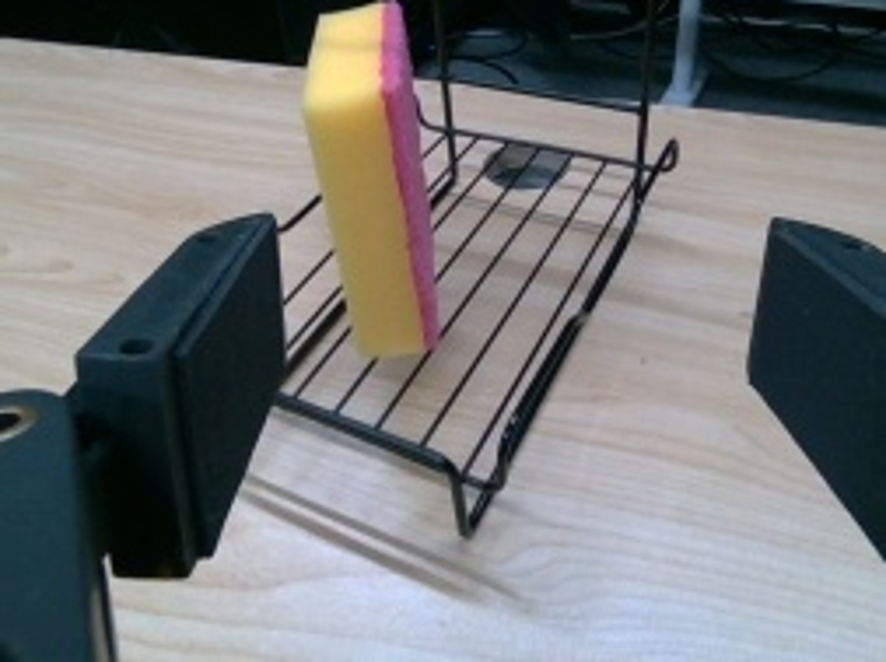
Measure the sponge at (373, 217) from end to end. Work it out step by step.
Real size ≈ 12.2 cm
Endpoints: (348, 13), (391, 354)
Apparent size = sqrt((391 - 348)^2 + (354 - 13)^2) = 344 px
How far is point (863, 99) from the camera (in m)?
1.635
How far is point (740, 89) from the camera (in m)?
1.714
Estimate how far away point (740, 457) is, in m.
0.277
